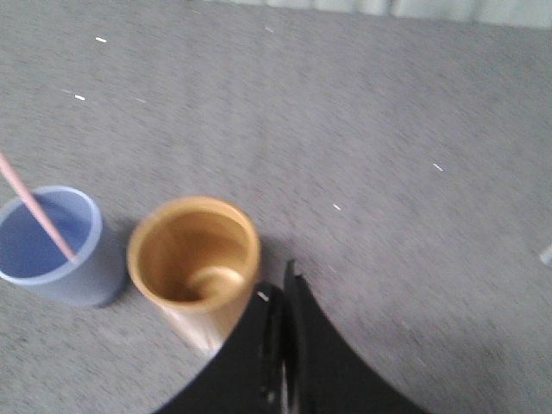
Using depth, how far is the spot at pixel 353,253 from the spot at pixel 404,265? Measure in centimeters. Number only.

4.9

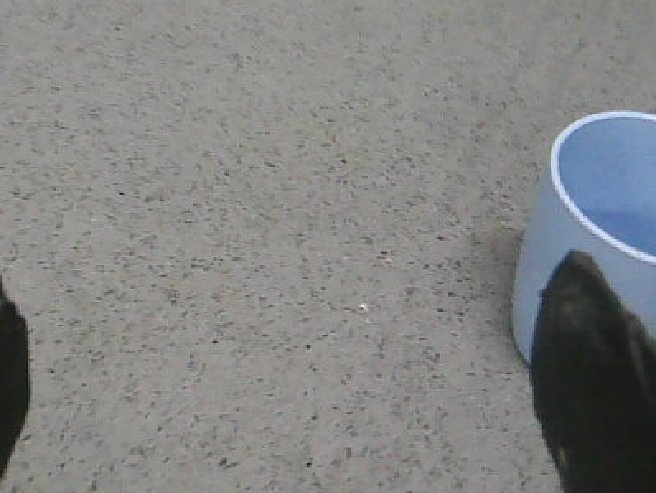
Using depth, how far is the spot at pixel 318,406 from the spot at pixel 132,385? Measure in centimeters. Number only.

7.9

